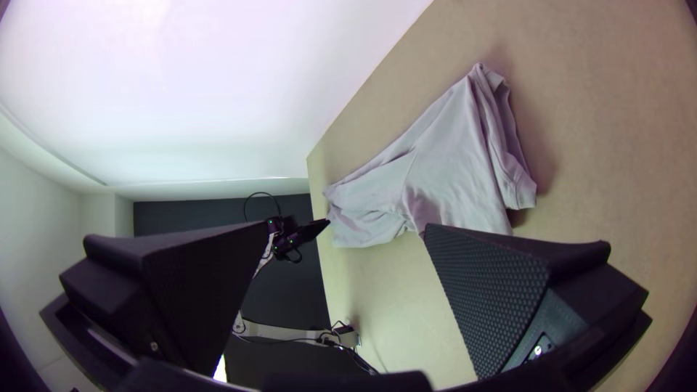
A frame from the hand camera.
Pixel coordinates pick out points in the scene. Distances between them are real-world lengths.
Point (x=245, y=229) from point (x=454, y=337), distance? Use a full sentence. distance from point (x=245, y=229) to point (x=454, y=337) is roughly 15.2 inches
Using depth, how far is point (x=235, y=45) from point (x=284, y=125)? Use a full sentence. The distance of point (x=235, y=45) from point (x=284, y=125) is about 14.9 inches.
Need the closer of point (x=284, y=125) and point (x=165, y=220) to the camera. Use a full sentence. For point (x=284, y=125) versus point (x=165, y=220), closer to the camera is point (x=284, y=125).
